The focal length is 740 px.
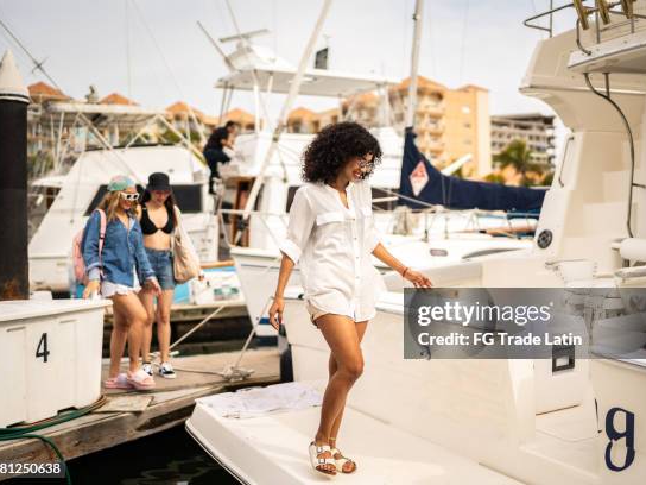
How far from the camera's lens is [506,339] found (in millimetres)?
4089

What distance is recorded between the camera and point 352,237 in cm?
380

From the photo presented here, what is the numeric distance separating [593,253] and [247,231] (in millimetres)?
8483

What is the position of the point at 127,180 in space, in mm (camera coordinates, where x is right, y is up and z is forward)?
(-1534, 490, 5850)

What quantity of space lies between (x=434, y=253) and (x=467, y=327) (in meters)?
5.66

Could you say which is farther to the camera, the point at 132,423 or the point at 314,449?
the point at 132,423

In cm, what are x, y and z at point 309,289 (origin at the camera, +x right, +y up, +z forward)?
(-7, -23, 368)

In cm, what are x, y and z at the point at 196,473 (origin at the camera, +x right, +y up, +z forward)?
(-110, -201, 648)

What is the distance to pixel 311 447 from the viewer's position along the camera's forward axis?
400cm

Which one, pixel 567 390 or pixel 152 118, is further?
pixel 152 118

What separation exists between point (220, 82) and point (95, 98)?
3.28 metres

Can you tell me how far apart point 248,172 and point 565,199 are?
29.0 ft

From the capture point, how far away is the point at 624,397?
328 centimetres

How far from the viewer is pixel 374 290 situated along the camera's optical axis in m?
3.82

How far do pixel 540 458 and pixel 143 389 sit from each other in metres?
3.62

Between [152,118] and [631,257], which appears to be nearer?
[631,257]

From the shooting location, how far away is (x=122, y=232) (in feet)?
19.0

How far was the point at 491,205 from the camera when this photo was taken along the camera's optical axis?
1047 cm

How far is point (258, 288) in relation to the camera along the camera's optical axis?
11.6 metres

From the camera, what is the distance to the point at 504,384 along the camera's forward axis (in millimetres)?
4019

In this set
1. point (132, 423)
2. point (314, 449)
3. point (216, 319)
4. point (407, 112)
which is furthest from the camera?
point (216, 319)

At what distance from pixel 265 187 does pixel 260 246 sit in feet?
4.75

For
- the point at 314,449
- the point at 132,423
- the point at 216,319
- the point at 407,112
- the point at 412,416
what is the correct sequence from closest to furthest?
the point at 314,449, the point at 412,416, the point at 132,423, the point at 407,112, the point at 216,319
